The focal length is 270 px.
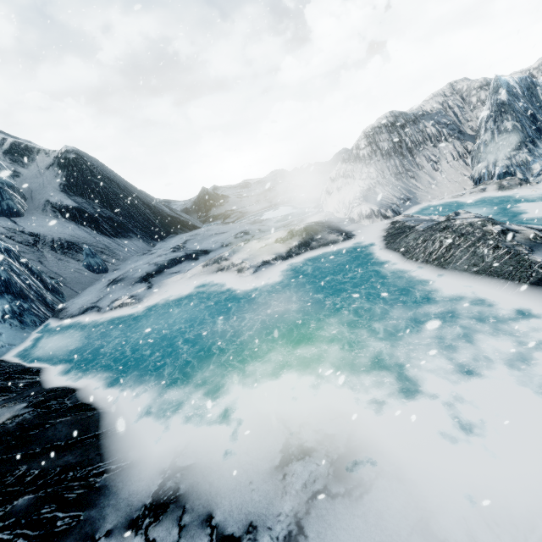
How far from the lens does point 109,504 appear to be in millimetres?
4020

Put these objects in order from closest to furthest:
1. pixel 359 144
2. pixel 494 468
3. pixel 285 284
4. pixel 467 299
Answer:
pixel 494 468, pixel 467 299, pixel 285 284, pixel 359 144

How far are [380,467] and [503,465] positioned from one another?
150cm

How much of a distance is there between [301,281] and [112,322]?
8.25 metres

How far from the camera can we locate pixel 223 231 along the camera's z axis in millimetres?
22266

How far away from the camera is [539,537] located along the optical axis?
2.78m

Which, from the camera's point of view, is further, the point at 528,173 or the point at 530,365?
the point at 528,173

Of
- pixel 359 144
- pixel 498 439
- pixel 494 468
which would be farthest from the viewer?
pixel 359 144

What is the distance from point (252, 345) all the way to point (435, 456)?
4636 mm

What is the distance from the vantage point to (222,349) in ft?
25.0

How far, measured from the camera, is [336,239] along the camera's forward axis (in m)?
12.6

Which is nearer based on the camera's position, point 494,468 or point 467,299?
point 494,468

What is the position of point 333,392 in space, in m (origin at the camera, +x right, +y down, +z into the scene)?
(1.17, 2.29, 5.11)

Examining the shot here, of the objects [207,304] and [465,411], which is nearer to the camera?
[465,411]

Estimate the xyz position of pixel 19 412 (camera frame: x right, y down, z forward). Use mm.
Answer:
(-5585, 3155, 6027)

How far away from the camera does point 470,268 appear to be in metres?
7.25

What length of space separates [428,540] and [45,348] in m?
13.8

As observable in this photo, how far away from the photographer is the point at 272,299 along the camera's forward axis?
950cm

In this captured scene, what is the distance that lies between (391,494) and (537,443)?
2.08 metres

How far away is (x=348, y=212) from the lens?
15664mm

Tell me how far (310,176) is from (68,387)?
2072 inches

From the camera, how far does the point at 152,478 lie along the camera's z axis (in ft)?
14.3

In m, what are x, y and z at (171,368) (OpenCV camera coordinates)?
(-2.73, 2.68, 7.43)
